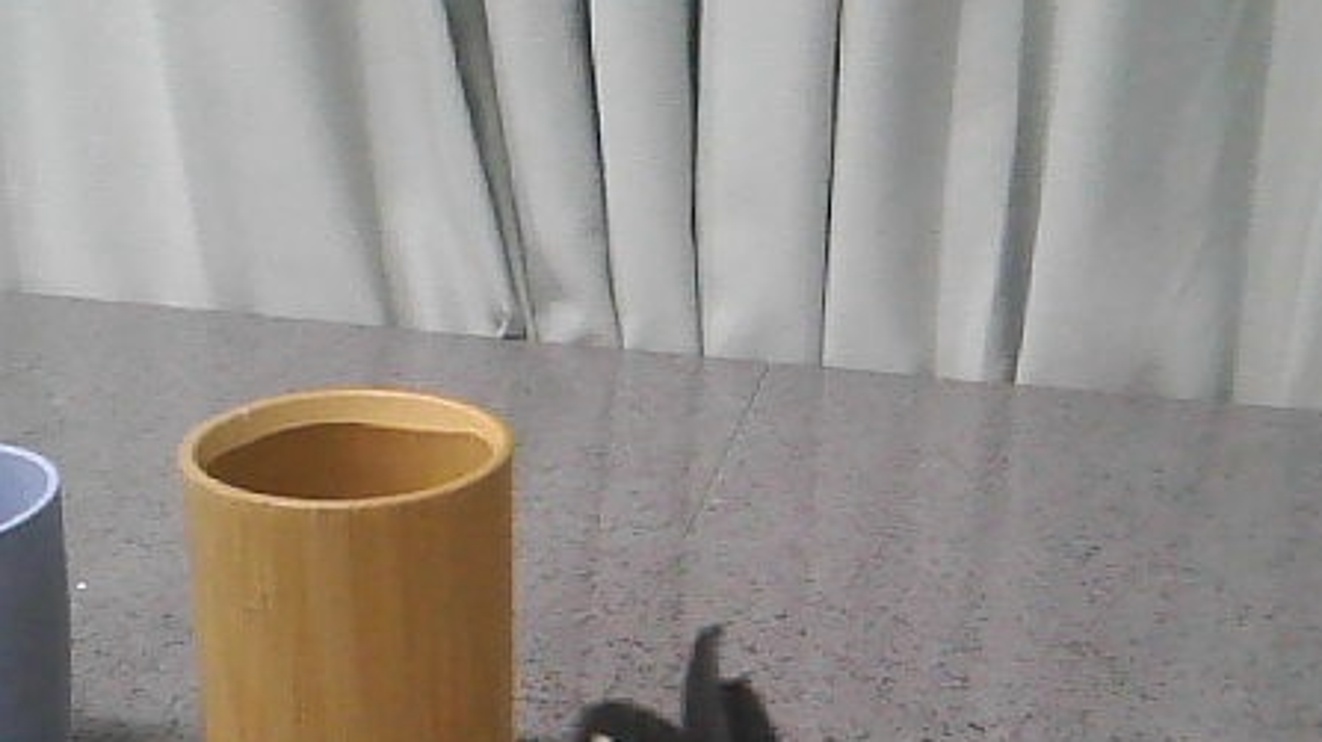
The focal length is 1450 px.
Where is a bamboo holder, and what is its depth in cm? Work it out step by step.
Pixel: (350, 509)
Edge pixels: (202, 679), (510, 679)
Span in pixels = 510 - 202 = 308 px
True span: about 7.6 cm
Distance = focal length * true span / span in pixels = 1450 * 7.6 / 308 = 35.8 cm
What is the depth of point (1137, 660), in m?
0.529
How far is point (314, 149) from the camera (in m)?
0.860
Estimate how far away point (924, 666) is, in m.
0.522
